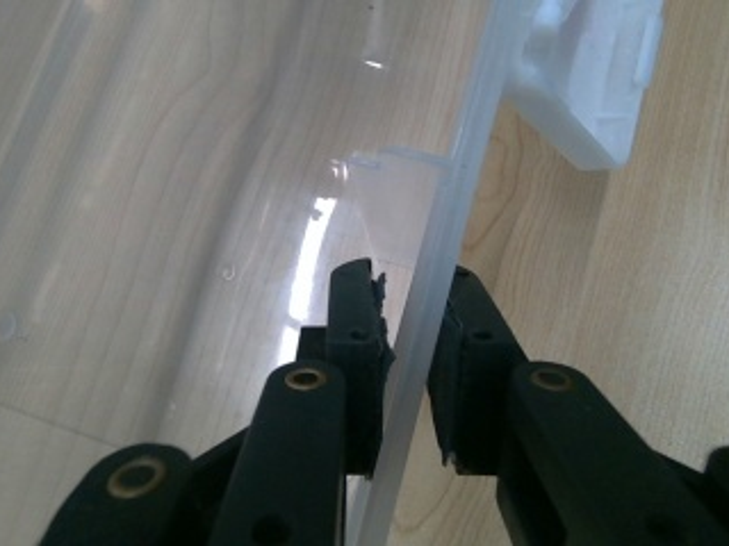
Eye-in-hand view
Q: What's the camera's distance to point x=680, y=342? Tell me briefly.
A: About 17.0 centimetres.
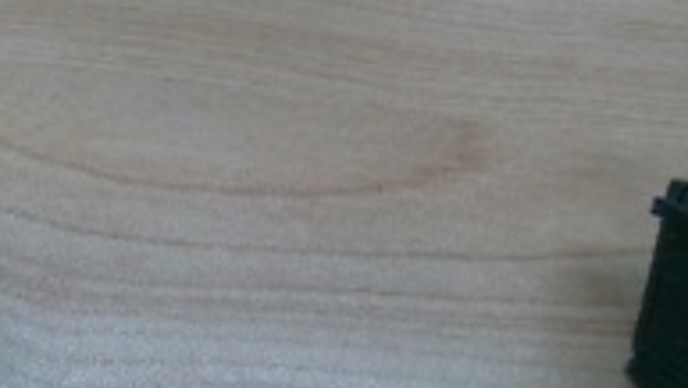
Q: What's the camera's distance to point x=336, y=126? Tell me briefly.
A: About 11.0 centimetres.
